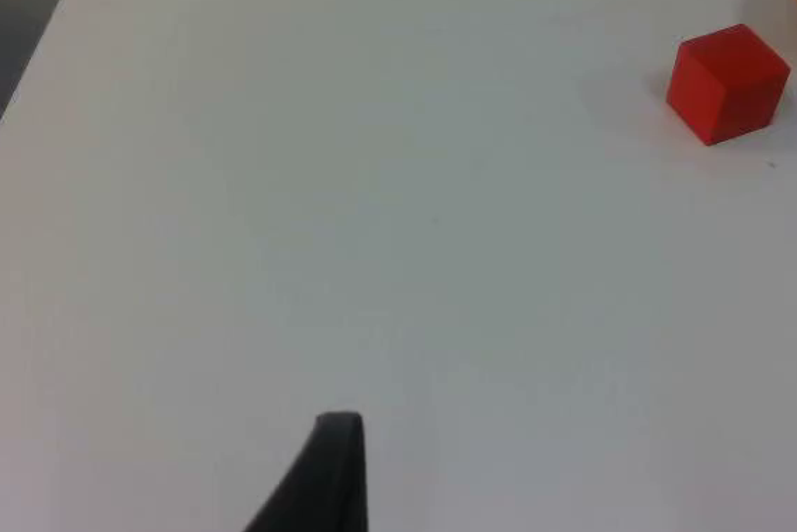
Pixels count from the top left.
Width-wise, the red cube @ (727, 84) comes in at 7.4cm.
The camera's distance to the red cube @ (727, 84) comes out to 51.0cm.
